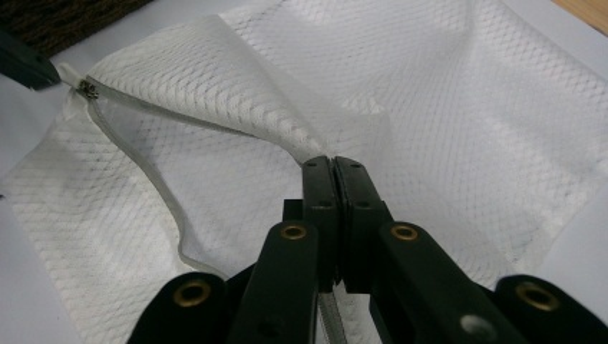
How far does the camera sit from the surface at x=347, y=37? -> 256mm
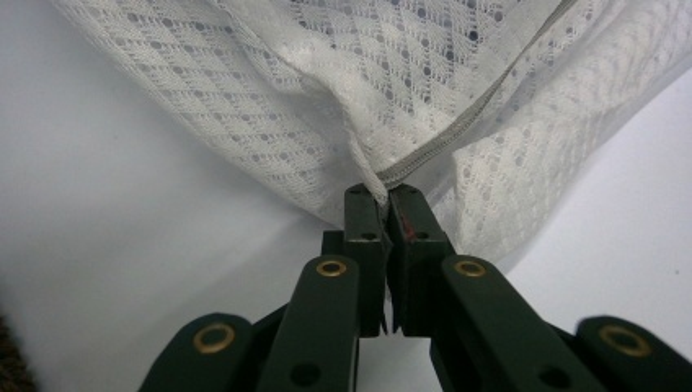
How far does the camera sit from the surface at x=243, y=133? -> 92mm
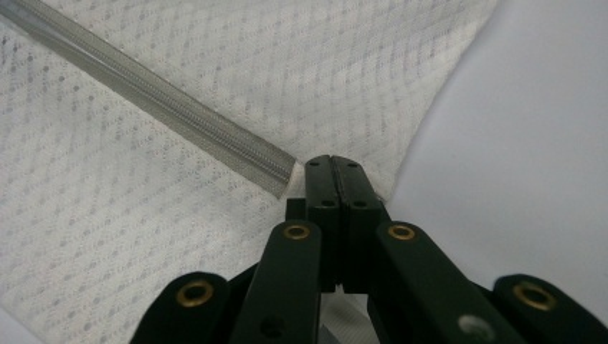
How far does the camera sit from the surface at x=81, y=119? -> 129mm
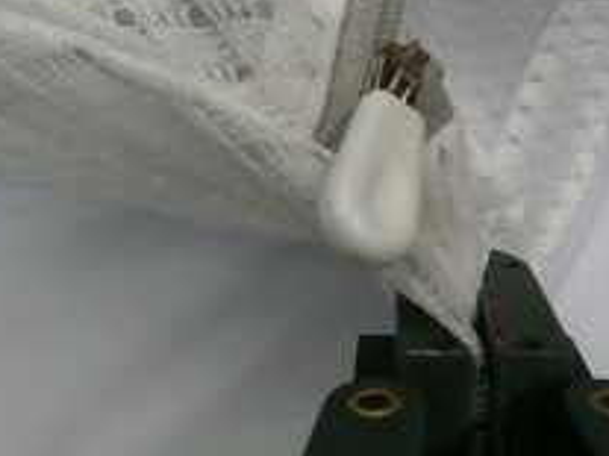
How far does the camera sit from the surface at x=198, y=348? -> 123mm
